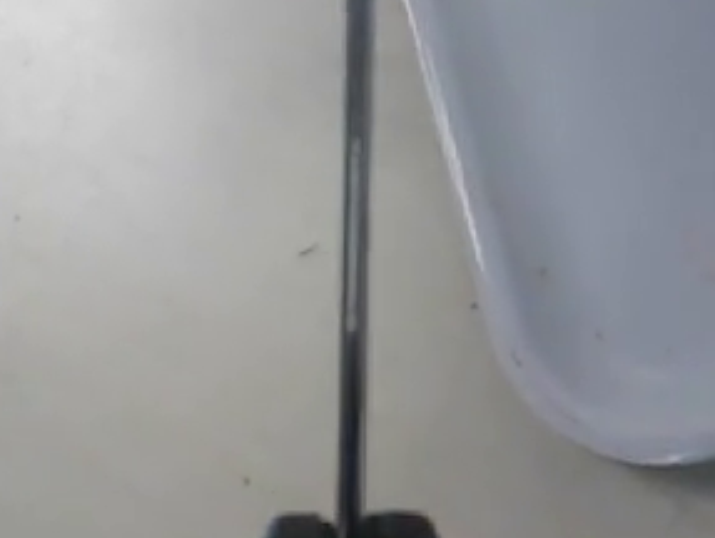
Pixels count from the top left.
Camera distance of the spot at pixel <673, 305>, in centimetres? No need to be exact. 22cm
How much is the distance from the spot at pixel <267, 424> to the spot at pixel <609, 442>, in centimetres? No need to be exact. 7cm
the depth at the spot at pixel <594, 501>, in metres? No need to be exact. 0.22m
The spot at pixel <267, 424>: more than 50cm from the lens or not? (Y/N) N
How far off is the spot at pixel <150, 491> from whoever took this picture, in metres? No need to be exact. 0.26m
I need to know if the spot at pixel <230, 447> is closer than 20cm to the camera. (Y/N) N
